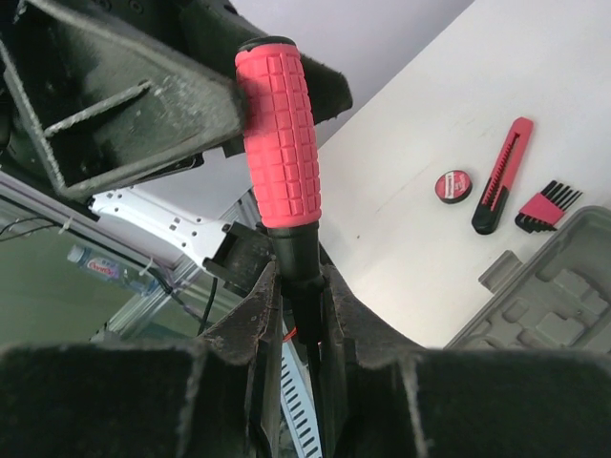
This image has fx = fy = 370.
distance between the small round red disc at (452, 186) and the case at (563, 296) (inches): 7
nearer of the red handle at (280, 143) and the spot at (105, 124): red handle at (280, 143)
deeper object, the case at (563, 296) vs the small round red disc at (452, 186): small round red disc
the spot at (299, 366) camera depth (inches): 19
